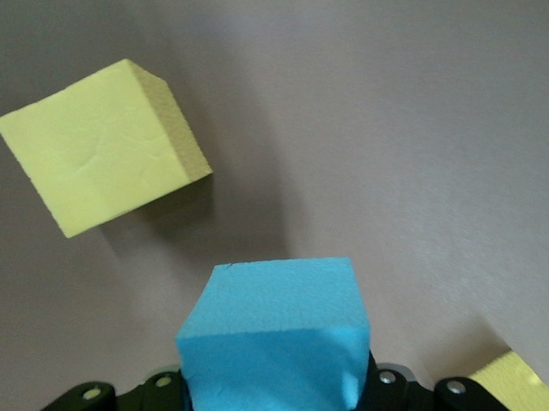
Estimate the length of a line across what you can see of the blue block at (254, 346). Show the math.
Actual size ≈ 5.7 cm
Edge pixels: (178, 346), (368, 346)
Size in the image = 368 − 178 = 190 px
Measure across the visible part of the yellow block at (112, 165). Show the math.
Actual size ≈ 5.8 cm
Edge pixels: (74, 85), (133, 209)
Size in the image = √((133 − 74)² + (209 − 85)²) = 137 px
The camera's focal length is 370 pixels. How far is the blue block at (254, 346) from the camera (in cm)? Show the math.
Distance from the camera = focal length × actual size / size in the image = 370 × 5.7 / 190 = 11.1 cm
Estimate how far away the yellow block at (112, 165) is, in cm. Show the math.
Distance from the camera = focal length × actual size / size in the image = 370 × 5.8 / 137 = 15.7 cm
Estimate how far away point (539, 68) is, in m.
0.216
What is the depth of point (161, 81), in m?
0.204
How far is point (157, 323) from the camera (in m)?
0.246
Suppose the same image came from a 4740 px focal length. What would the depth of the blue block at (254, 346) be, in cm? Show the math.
Distance from the camera = focal length × actual size / size in the image = 4740 × 5.7 / 190 = 142.2 cm
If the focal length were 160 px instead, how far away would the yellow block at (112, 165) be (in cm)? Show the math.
Distance from the camera = focal length × actual size / size in the image = 160 × 5.8 / 137 = 6.8 cm
